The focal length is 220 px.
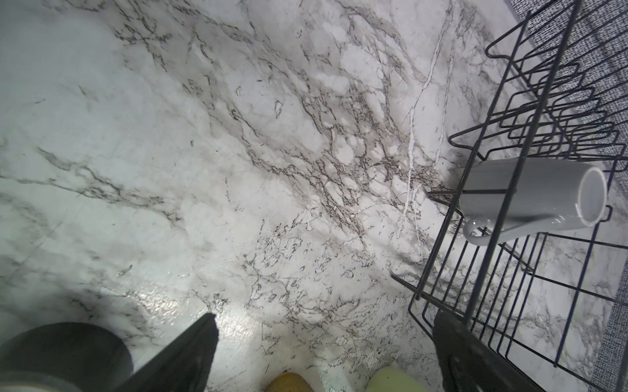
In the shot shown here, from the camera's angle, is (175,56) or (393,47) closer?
(175,56)

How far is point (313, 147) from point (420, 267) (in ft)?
0.68

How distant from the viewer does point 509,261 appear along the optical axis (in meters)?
0.36

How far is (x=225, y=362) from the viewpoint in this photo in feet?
0.69

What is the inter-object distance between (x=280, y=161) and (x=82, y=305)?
0.621 feet

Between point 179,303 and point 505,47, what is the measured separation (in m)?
0.53

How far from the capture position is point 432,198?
0.29 m

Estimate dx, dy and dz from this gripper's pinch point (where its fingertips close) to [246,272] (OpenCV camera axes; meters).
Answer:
(-0.072, 0.016, 0.118)

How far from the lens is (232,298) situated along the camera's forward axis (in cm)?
20.9

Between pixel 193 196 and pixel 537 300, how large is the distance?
590 mm

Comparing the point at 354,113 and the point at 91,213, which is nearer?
the point at 91,213

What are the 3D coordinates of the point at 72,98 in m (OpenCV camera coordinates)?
(-0.182, -0.069, 0.160)

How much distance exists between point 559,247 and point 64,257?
0.71 metres

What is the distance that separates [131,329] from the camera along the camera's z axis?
0.18 meters

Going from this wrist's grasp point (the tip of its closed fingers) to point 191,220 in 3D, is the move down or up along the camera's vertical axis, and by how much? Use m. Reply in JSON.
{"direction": "up", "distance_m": 0.033}

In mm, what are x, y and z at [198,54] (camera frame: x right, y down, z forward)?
(-105, -117, 188)

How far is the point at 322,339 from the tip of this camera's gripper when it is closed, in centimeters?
18.0

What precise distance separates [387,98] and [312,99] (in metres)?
0.10

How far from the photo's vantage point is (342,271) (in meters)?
0.25

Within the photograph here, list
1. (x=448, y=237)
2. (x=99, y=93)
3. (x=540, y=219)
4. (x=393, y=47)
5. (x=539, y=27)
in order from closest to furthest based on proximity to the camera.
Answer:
(x=99, y=93) → (x=540, y=219) → (x=393, y=47) → (x=448, y=237) → (x=539, y=27)

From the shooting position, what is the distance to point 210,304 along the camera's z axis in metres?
0.20

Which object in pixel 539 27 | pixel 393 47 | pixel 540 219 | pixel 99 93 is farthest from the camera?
pixel 539 27

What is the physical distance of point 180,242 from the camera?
0.19 meters

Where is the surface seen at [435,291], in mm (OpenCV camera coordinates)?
(160, 120, 307)

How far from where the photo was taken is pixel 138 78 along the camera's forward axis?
174 millimetres

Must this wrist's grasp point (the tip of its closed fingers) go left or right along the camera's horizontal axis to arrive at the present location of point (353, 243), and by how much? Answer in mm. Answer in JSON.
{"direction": "right", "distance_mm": 38}

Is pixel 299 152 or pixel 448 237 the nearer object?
pixel 299 152
